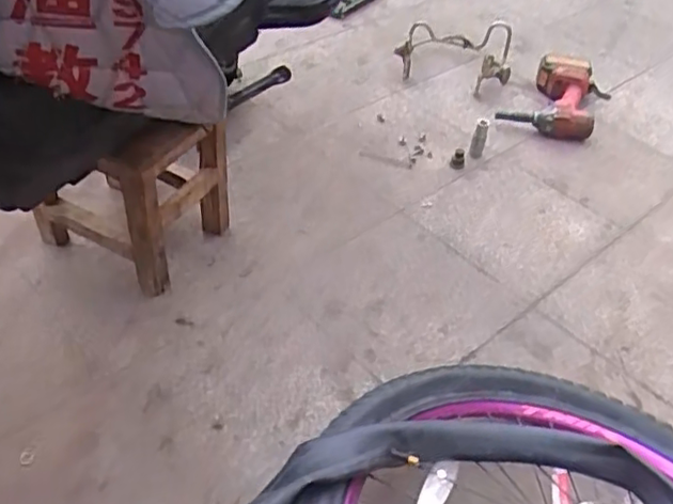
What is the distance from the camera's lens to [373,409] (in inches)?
30.48

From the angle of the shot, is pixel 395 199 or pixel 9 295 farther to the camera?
pixel 395 199

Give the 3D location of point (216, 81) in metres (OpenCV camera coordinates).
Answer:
(-0.129, -0.183, 0.730)

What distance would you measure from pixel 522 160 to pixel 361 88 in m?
0.426

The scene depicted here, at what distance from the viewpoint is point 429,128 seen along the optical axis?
1.512 meters

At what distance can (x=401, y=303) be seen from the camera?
1.108 m

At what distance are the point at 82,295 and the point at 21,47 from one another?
48.9 centimetres

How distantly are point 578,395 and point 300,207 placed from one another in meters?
0.593

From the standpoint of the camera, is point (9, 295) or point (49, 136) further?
point (9, 295)

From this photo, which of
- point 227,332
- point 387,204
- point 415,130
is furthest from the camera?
point 415,130

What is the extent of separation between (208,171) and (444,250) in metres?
0.435

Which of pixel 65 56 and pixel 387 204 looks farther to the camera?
pixel 387 204

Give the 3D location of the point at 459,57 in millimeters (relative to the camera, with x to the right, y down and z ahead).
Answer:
(313, -494, 1719)

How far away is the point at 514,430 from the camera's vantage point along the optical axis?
30.90 inches

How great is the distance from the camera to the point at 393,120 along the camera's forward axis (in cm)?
151.6

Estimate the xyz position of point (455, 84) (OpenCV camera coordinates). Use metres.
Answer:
(0.288, -0.404, 1.640)

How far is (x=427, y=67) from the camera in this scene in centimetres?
167.7

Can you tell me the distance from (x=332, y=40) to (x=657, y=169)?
2.862 feet

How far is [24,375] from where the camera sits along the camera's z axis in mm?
960

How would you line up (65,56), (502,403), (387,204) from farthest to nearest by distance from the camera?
(387,204) > (502,403) > (65,56)

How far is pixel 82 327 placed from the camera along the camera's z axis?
1.026 metres

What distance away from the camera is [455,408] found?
2.807 ft

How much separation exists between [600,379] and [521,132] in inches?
26.30
